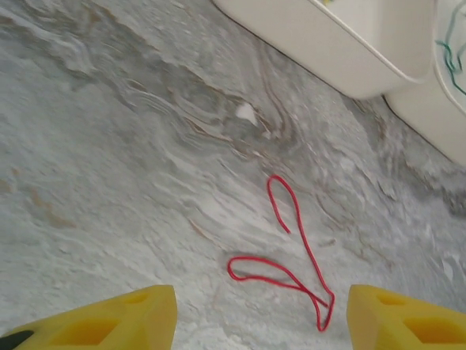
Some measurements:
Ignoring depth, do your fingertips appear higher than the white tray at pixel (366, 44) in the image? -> no
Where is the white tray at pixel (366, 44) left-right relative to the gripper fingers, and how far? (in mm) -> right 89 mm
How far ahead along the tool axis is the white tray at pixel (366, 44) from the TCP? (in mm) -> 219 mm
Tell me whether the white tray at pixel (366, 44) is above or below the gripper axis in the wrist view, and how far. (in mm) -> up 67 mm
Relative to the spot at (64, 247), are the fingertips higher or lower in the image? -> lower
